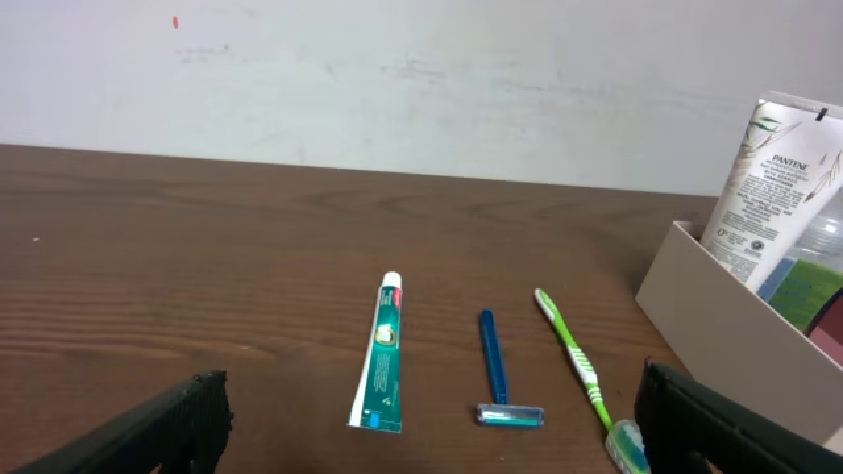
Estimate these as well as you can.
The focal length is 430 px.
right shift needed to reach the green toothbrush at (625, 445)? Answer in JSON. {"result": true}
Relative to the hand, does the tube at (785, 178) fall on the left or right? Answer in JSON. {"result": "right"}
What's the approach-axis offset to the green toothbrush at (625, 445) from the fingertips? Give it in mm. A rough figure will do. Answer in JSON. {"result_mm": 109}
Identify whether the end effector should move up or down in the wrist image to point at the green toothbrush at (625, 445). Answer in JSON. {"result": "down"}
